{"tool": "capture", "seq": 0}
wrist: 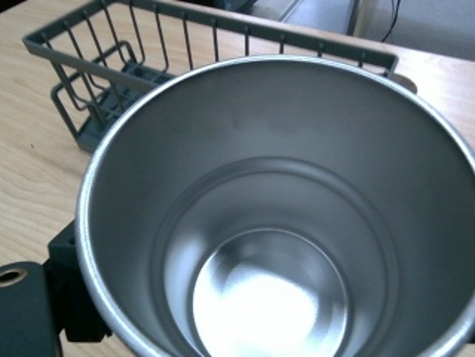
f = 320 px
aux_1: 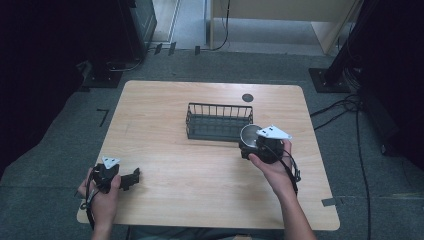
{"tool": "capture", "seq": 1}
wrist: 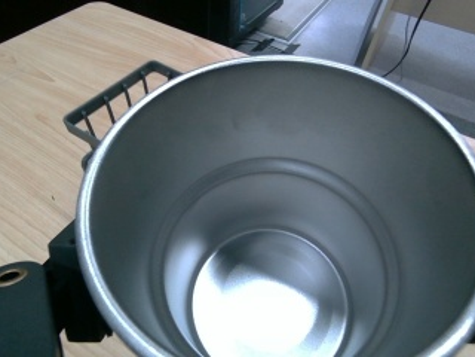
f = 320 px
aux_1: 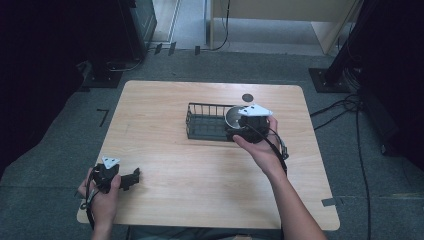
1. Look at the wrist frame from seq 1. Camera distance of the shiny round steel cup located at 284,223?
4.7 in
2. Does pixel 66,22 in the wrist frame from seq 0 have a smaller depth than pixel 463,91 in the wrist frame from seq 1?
Yes
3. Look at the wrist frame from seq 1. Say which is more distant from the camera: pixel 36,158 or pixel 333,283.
Pixel 36,158
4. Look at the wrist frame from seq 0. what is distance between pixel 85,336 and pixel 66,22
9.4 in
